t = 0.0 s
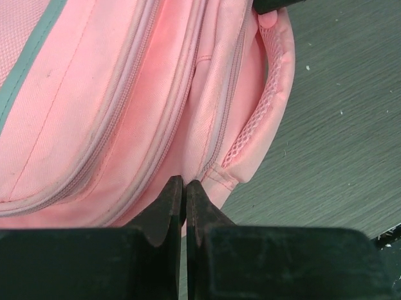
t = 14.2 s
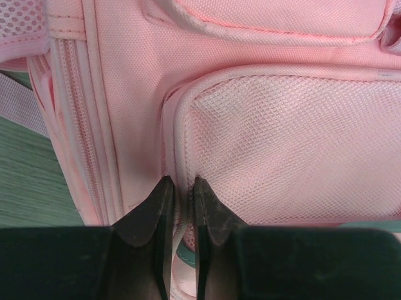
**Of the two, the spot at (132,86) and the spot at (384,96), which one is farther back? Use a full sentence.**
Between the spot at (384,96) and the spot at (132,86), the one that lies farther from the camera is the spot at (384,96).

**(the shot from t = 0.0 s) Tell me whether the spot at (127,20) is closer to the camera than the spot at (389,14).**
Yep

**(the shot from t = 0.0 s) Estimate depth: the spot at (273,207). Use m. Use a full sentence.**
From where the picture was taken, the spot at (273,207) is about 0.292m away.

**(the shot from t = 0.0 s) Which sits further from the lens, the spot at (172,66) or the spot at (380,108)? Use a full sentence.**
Of the spot at (380,108) and the spot at (172,66), the more distant from the viewpoint is the spot at (380,108).

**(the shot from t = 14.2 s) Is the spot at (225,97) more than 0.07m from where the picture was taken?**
Yep

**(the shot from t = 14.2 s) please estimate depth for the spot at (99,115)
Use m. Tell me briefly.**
The spot at (99,115) is at a depth of 0.127m.

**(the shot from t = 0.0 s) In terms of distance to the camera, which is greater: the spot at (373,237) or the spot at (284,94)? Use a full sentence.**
In terms of distance to the camera, between the spot at (373,237) and the spot at (284,94) the larger belongs to the spot at (373,237).

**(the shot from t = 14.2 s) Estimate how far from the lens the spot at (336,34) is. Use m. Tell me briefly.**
The spot at (336,34) is at a depth of 0.129m.

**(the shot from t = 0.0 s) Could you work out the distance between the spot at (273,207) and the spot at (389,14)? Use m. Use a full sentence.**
From the spot at (273,207) to the spot at (389,14) it is 0.265m.

